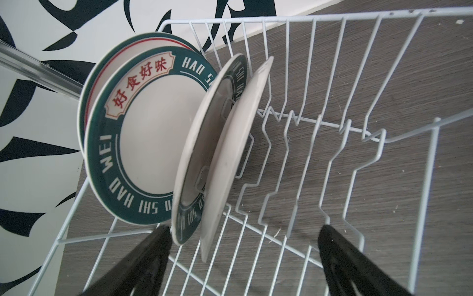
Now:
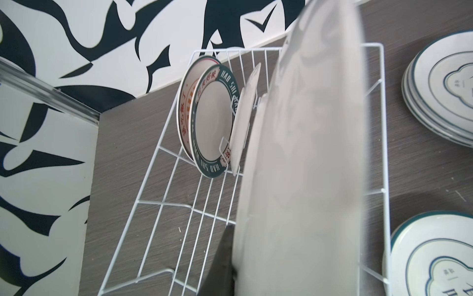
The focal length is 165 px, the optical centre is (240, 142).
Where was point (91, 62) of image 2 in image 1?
[74, 31]
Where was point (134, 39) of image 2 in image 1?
[121, 1]
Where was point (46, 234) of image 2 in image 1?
[26, 234]
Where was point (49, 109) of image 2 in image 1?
[37, 87]
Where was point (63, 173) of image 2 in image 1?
[52, 164]
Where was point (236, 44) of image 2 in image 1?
[264, 13]
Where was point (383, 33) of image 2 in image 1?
out of view
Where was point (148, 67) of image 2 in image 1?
hidden
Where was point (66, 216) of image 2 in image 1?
[50, 215]
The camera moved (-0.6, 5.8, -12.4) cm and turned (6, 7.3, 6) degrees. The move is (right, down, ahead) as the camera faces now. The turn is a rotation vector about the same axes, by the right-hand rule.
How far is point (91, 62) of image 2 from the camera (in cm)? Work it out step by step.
In image 1: (74, 31)
Lens distortion: small, but non-square pixels can throw off triangulation
Depth ≈ 43.0 cm
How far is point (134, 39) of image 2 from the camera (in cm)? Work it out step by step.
In image 1: (121, 1)
Lens distortion: small, but non-square pixels can throw off triangulation
Depth ≈ 41.2 cm
